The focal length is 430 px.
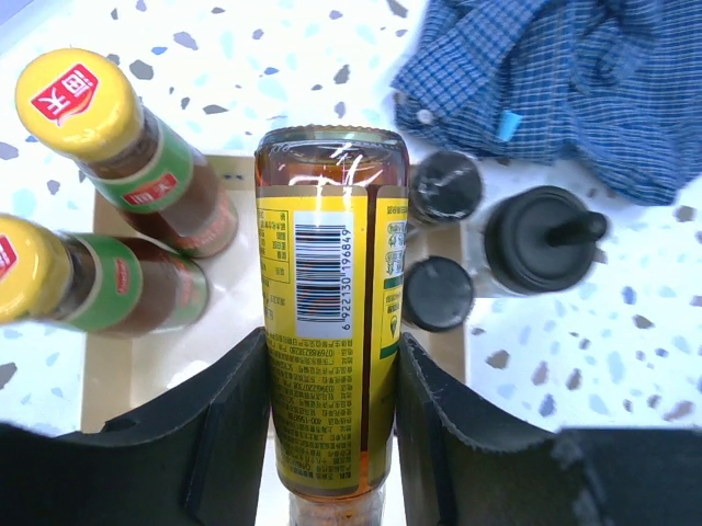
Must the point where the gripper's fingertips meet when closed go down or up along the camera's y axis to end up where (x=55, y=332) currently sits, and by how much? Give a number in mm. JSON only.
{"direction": "down", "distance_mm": 21}

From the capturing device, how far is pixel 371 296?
113 mm

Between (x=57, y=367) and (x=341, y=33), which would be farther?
(x=341, y=33)

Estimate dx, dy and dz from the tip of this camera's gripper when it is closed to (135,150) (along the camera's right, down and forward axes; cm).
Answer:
(-7.0, -6.5, 0.1)

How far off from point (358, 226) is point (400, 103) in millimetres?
267

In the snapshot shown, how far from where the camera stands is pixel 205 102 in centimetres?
32.6

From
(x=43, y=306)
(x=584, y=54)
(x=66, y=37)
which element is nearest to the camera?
(x=43, y=306)

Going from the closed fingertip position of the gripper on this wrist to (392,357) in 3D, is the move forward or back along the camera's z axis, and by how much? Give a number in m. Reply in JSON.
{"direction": "back", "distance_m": 0.038}

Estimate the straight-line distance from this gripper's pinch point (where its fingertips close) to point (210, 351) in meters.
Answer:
0.19

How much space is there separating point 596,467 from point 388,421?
0.05m

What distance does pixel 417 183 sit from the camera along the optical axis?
232 mm

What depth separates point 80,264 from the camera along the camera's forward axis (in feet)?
0.47

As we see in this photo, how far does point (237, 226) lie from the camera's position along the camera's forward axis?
30.9 cm

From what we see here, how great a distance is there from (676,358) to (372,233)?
389 mm

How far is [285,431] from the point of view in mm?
113

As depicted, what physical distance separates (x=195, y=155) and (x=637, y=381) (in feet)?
1.26

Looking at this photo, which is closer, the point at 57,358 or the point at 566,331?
the point at 57,358

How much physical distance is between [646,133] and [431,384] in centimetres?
35.9

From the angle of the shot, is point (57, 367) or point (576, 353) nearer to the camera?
point (57, 367)

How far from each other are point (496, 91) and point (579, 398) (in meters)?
0.26

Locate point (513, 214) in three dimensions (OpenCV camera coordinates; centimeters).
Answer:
(8.7, -2.9, 23.8)

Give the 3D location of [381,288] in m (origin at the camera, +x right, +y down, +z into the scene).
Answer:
(0.006, 0.006, 0.115)

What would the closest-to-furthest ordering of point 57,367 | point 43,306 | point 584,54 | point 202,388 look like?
point 202,388
point 43,306
point 57,367
point 584,54

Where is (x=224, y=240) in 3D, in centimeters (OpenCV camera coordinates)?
(-9.0, -1.7, 28.6)

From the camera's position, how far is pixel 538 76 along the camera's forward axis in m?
0.30

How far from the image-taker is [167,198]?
7.27 inches

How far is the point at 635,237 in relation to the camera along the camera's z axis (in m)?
0.37
